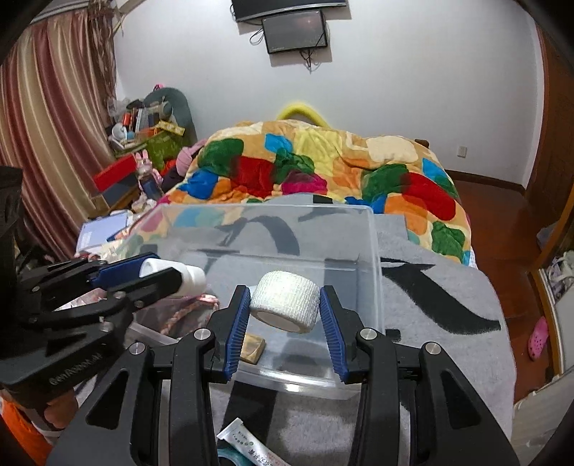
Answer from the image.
**Question:** Point to a grey blanket. If something is missing from the image, reply None.
**Answer:** x=441, y=298

**Question:** Give a pixel on a colourful quilt, and its distance along the optical axis in m. If something is missing from the image, reply None.
**Answer:** x=322, y=169, 0.70 m

